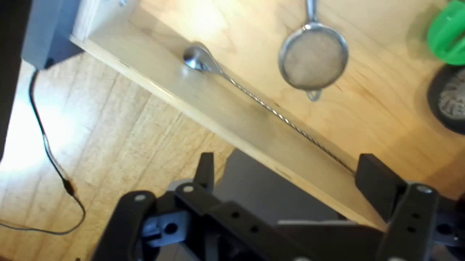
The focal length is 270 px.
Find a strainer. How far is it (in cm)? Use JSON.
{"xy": [314, 58], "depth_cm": 30.5}
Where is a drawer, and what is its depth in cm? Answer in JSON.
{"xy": [218, 127], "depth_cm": 26.7}
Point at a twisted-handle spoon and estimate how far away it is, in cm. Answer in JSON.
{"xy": [269, 107], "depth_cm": 34.3}
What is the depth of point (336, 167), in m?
0.368
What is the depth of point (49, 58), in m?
0.220
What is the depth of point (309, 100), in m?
0.335
